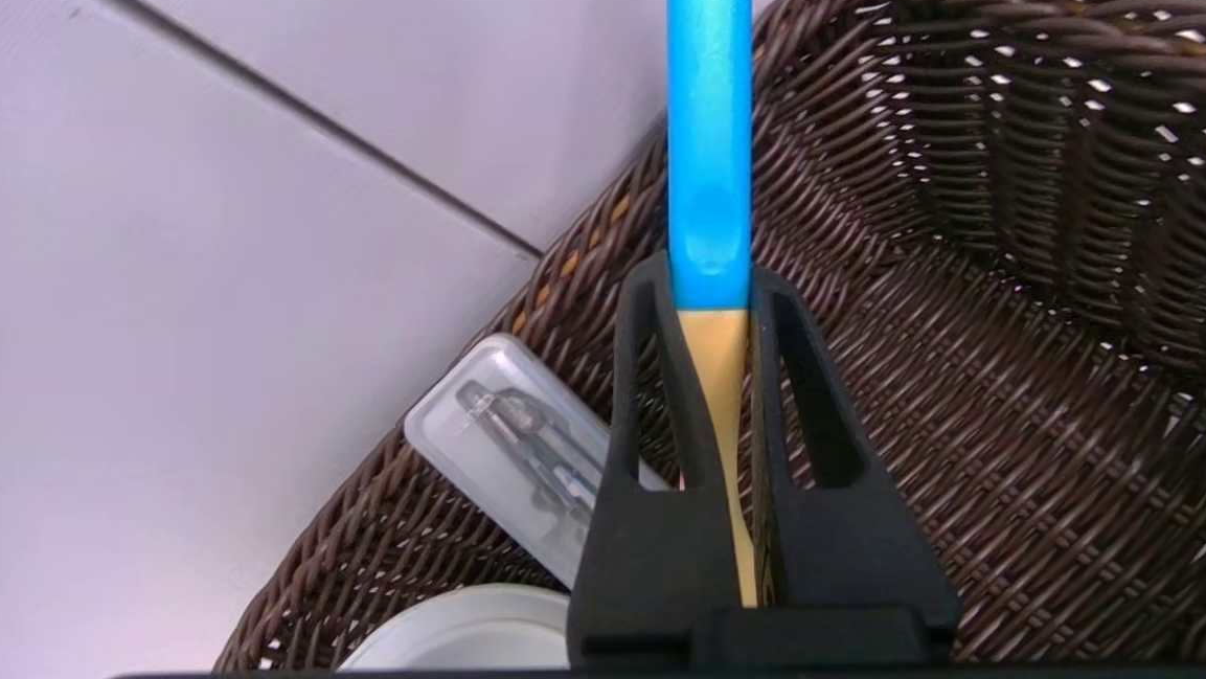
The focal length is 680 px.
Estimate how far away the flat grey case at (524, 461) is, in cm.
17.2
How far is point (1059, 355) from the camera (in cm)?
20.5
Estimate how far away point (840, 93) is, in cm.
19.0
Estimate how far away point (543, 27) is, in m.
0.15
